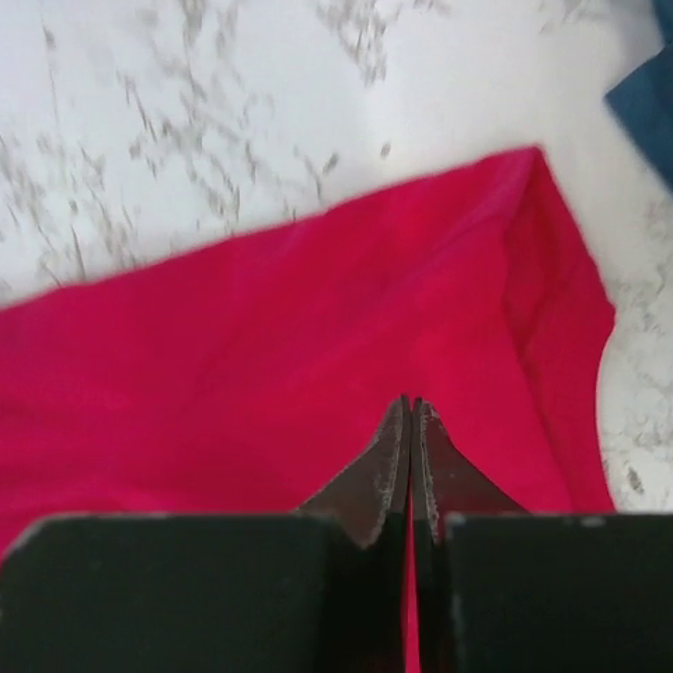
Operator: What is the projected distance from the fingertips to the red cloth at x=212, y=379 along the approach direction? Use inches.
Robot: The forward distance from the fingertips along the approach axis to the red cloth at x=212, y=379 is 2.6 in.
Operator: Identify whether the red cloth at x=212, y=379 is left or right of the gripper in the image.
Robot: Compared with the jaws, the red cloth at x=212, y=379 is off to the left.
